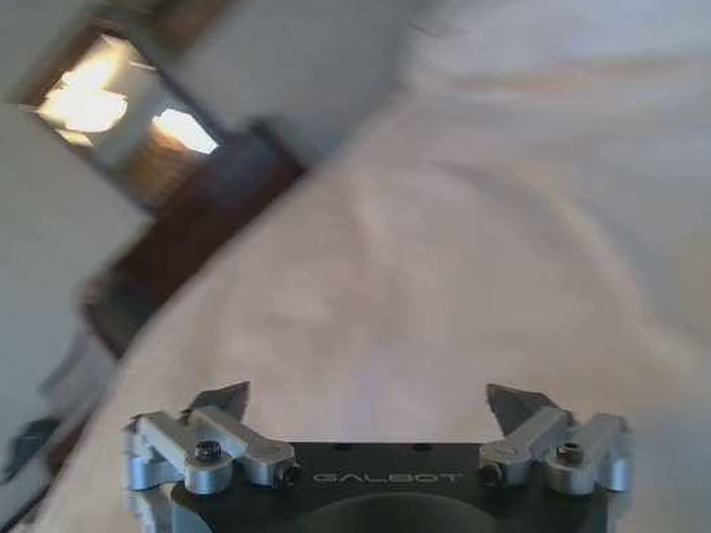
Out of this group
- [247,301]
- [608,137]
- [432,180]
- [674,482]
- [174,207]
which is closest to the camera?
[674,482]

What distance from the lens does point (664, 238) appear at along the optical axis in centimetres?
27.9

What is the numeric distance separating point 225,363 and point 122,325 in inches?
95.55

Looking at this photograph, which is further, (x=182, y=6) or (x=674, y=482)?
(x=182, y=6)

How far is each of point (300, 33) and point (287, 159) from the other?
0.79 meters

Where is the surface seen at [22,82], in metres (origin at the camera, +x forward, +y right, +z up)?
(2.910, -1.832, 1.016)

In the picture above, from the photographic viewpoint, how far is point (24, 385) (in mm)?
3414

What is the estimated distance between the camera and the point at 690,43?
387mm

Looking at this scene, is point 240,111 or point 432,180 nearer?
point 432,180

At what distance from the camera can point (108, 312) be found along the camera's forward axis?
108.96 inches

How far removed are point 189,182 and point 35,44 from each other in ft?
3.89

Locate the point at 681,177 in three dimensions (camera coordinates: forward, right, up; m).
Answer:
(0.303, 0.181, 0.050)

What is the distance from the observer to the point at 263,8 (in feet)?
9.69

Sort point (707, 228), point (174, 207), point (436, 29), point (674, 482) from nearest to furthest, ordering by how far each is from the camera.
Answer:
point (674, 482), point (707, 228), point (436, 29), point (174, 207)

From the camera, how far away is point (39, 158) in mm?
3040

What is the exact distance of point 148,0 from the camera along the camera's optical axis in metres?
2.87

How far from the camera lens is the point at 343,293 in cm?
53.3

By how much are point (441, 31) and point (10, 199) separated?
9.992ft

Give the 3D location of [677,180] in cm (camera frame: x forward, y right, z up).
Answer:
(30.3, 17.8, 4.8)

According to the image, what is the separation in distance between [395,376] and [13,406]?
3920mm

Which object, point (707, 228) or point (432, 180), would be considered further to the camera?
point (432, 180)

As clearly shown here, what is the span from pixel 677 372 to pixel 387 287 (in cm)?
26.4

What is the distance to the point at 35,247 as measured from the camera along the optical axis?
3.18 m
